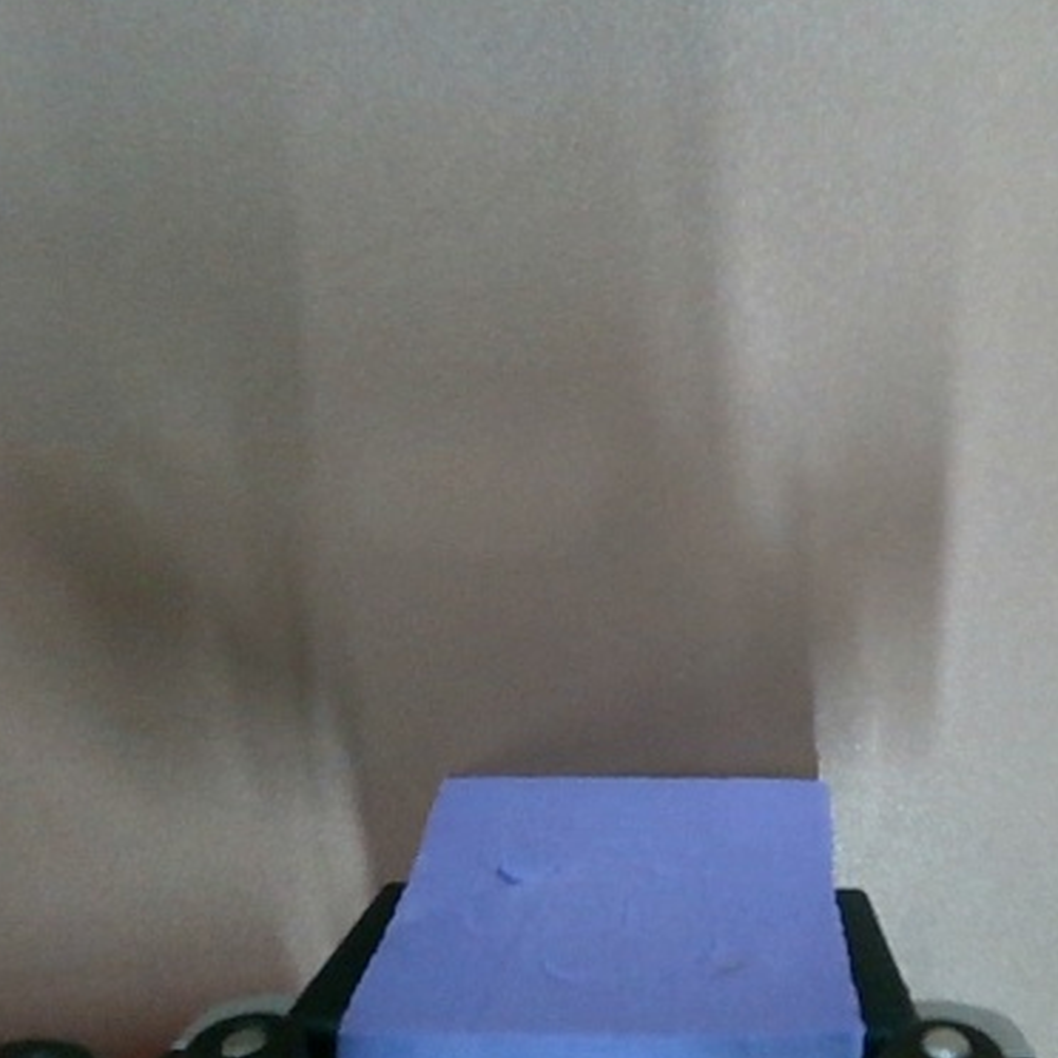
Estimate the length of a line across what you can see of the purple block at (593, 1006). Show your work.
True span ≈ 5.4 cm
Edge pixels: (351, 1006), (857, 1006)
Span in the image = 857 − 351 = 506 px
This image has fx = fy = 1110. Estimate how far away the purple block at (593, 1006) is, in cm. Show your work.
Depth = focal length × true span ÷ span in the image = 1110 × 5.4 ÷ 506 = 11.8 cm
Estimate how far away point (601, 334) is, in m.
0.15
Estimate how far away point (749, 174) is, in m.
0.15
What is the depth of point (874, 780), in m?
0.17
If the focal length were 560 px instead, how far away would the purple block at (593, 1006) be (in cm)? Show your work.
Depth = focal length × true span ÷ span in the image = 560 × 5.4 ÷ 506 = 6.0 cm
